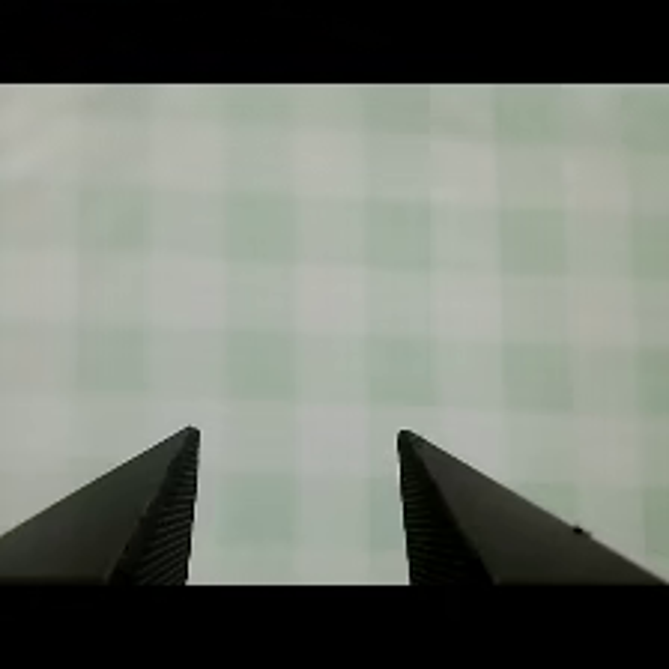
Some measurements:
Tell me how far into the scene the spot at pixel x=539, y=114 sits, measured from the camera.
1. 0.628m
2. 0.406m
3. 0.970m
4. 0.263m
2
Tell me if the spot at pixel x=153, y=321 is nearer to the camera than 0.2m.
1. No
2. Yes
1
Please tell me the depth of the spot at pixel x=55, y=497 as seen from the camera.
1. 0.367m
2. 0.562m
1
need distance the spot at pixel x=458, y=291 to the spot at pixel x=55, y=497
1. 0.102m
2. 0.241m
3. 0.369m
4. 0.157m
2
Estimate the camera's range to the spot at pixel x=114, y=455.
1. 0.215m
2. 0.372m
2
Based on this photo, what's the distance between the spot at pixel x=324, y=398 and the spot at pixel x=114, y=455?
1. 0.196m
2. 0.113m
2
